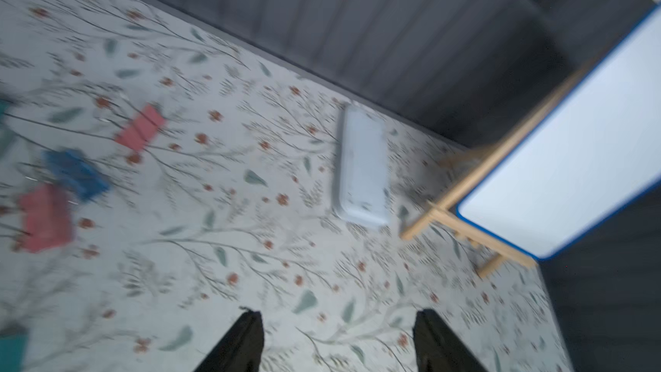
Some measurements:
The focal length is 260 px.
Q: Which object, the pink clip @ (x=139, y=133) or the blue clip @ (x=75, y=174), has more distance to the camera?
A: the pink clip
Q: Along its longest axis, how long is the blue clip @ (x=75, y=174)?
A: 2.2 inches
